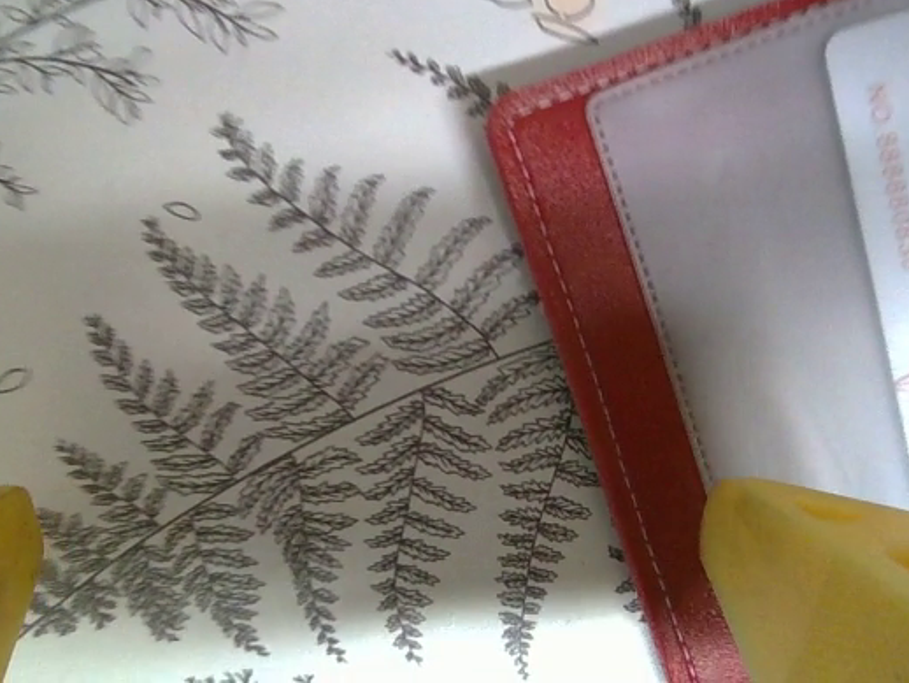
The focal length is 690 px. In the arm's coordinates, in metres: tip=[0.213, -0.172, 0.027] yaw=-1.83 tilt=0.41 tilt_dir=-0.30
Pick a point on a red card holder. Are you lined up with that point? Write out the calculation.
Red card holder: pixel (595, 139)
Going straight down, the gripper lands at: (372, 473)
Gap right in the image ≈ 0.034 m
Gap up in the image ≈ 0.052 m
Image right, in the arm's axes = (cos(yaw), sin(yaw)) = (cos(-1.83), sin(-1.83)) = (-0.256, -0.967)
Image up, in the arm's axes = (-sin(yaw), cos(yaw)) = (0.967, -0.256)
Move = gap right * image right + gap up * image up = 0.034 * (-0.256, -0.967) + 0.052 * (0.967, -0.256) = (0.042, -0.046) m
New position = tip + move = (0.213, -0.172) + (0.042, -0.046) = (0.255, -0.218) m
Length of the move = sqrt(0.042^2 + (-0.046)^2) = 0.062 m
Lined up (within 0.02 m)? 0.062 >= 0.02, so no
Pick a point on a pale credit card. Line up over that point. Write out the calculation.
Pale credit card: pixel (873, 58)
Going straight down, the gripper lands at: (372, 473)
Gap right in the image ≈ 0.077 m
Gap up in the image ≈ 0.064 m
Image right, in the arm's axes = (cos(yaw), sin(yaw)) = (cos(-1.83), sin(-1.83)) = (-0.256, -0.967)
Image up, in the arm's axes = (-sin(yaw), cos(yaw)) = (0.967, -0.256)
Move = gap right * image right + gap up * image up = 0.077 * (-0.256, -0.967) + 0.064 * (0.967, -0.256) = (0.042, -0.091) m
New position = tip + move = (0.213, -0.172) + (0.042, -0.091) = (0.255, -0.263) m
Length of the move = sqrt(0.042^2 + (-0.091)^2) = 0.100 m
Already lined up (within 0.02 m)? 0.100 >= 0.02, so no
